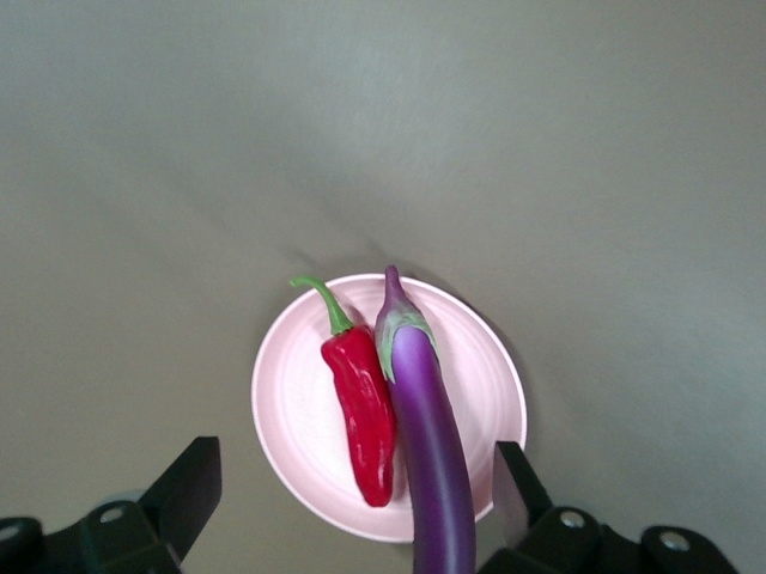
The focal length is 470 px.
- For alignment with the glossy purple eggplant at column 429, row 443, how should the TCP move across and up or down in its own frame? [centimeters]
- Right 3.6 cm, then down 4.2 cm.
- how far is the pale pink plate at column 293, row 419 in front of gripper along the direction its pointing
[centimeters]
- 19.4 cm.
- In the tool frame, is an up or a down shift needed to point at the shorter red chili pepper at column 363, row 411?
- Down.
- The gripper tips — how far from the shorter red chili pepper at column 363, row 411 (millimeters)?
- 154 mm.
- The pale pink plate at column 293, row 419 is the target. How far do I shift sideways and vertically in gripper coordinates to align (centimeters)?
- Left 6.3 cm, then down 5.4 cm.
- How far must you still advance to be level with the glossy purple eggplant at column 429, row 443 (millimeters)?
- 120 mm.
